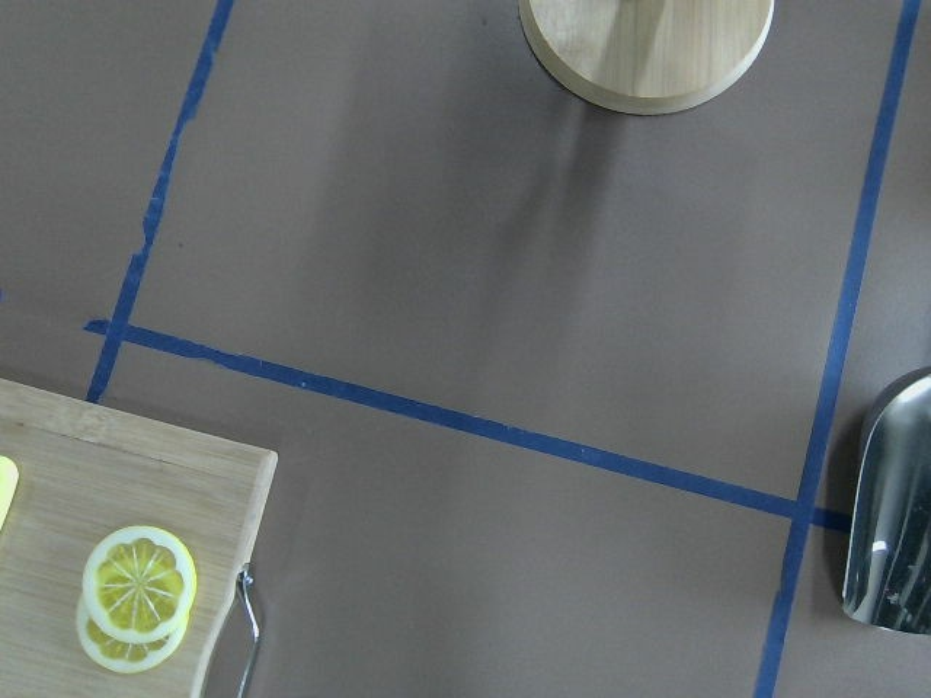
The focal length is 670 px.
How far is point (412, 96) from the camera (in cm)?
40.1
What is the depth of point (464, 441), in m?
0.38
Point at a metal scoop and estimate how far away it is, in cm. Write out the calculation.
Pixel: (888, 582)
Endpoints: (886, 388), (886, 627)
Apparent size = 627 - 388 = 239 px
Physical size ≈ 12.9 cm
Depth = focal length × physical size / apparent size = 670 × 12.9 / 239 = 36.2 cm
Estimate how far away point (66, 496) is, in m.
0.36
